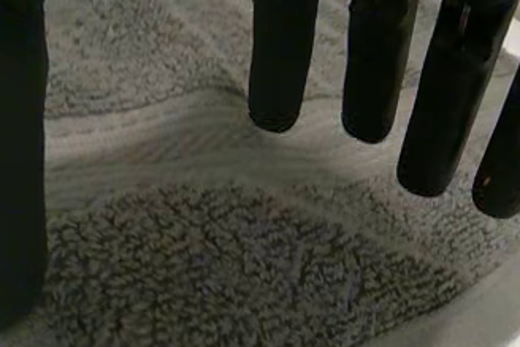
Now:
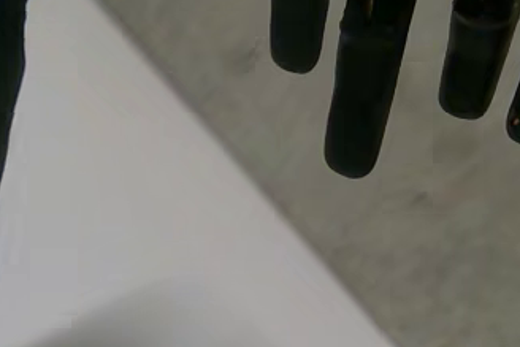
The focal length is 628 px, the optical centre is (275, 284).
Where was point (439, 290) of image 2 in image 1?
out of view
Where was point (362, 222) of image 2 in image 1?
out of view
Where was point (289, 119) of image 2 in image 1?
out of view
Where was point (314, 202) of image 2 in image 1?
out of view
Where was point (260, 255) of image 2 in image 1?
out of view
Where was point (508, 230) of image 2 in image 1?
out of view
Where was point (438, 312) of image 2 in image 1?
out of view
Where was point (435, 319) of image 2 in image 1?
out of view
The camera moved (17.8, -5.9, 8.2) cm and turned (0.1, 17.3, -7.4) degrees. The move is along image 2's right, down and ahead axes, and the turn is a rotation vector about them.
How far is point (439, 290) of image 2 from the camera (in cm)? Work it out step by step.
In image 1: out of view, so can't triangulate
Depth by eye: about 56.6 cm
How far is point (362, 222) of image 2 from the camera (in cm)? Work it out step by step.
In image 1: out of view, so can't triangulate
Depth by eye: about 57.2 cm
